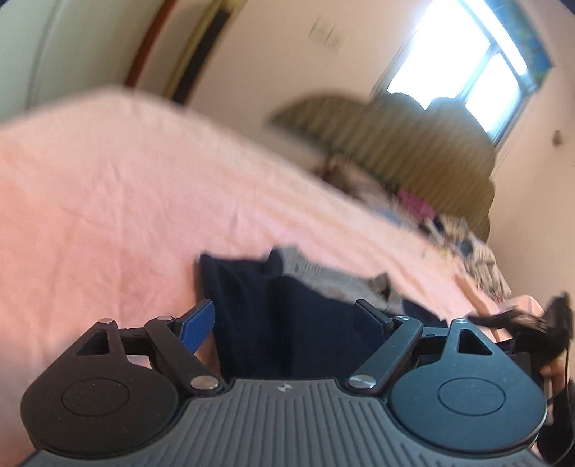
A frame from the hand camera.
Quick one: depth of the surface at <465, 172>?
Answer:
145.9 centimeters
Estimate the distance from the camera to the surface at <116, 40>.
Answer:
70.3 centimeters
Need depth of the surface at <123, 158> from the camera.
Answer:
26.4 centimeters
